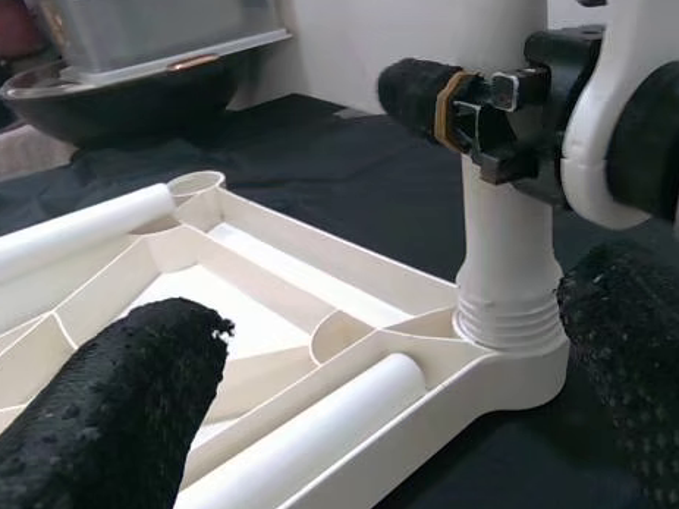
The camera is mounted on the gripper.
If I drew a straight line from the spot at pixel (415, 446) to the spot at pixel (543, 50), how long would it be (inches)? Approximately 6.1 inches.
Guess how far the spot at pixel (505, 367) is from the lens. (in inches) About 10.2 inches.
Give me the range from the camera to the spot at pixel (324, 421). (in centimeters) About 24.2 centimeters.
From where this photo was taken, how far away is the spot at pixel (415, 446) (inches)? Depth: 9.4 inches.
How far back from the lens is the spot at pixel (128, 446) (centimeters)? About 6.8 centimeters from the camera.
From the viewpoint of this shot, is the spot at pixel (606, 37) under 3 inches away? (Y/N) N
